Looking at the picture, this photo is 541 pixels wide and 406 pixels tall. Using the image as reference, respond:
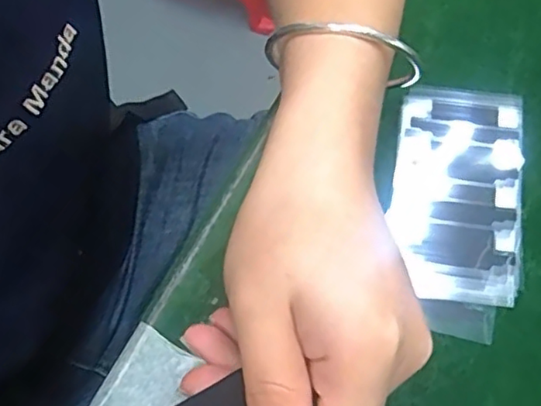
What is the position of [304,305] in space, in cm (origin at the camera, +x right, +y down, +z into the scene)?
(1.0, 2.9, 17.3)

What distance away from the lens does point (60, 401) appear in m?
0.449

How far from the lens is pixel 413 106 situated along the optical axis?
29.9 centimetres

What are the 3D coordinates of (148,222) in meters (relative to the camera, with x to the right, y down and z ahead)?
(-0.100, 0.016, 0.502)

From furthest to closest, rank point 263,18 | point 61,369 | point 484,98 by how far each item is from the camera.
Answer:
point 263,18 → point 61,369 → point 484,98

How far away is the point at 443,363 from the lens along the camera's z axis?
25.5 centimetres

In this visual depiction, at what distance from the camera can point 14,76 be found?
24.8 centimetres

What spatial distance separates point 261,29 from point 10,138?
960mm

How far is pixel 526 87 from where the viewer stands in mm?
303

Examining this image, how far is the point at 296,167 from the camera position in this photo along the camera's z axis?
200 millimetres

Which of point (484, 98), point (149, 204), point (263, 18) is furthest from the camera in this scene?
point (263, 18)

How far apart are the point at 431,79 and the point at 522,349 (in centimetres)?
13.8

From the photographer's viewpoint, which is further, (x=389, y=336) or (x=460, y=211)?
(x=460, y=211)

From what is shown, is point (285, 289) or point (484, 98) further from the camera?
point (484, 98)

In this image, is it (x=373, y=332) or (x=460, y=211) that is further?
(x=460, y=211)

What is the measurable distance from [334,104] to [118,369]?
0.478 ft

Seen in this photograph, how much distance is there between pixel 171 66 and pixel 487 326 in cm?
104.7

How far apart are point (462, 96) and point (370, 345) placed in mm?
174

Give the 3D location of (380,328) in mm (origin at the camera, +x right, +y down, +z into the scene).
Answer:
(31, 36, 171)

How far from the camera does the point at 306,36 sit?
234 millimetres

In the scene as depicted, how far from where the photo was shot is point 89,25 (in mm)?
276

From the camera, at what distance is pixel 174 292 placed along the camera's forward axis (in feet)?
0.899

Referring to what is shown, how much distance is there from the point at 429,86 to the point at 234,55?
93.1 cm
